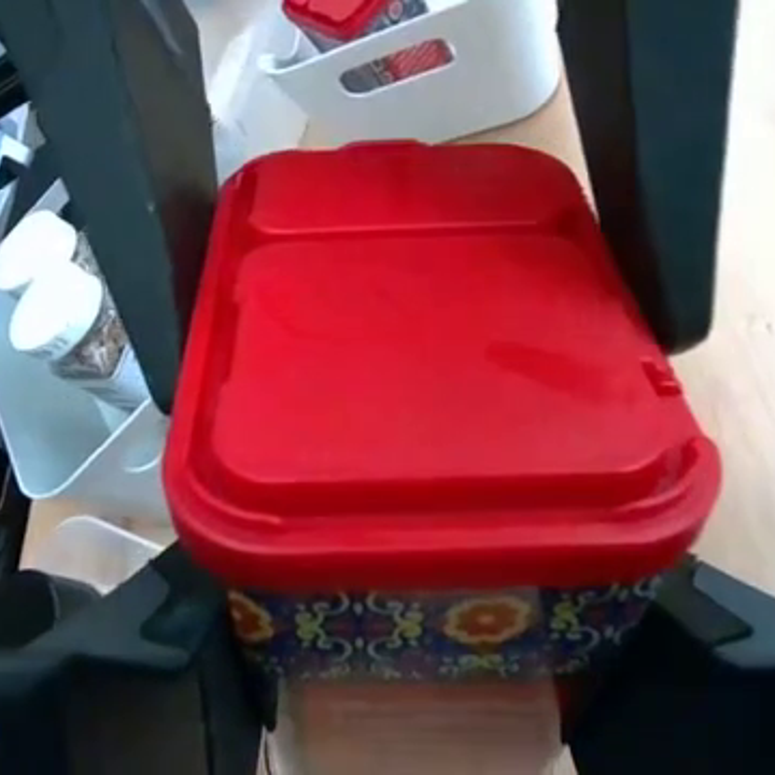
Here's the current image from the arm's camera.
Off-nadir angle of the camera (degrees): 36
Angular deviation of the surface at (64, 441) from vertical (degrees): 4
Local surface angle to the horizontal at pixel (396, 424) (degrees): 31
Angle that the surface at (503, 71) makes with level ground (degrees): 87
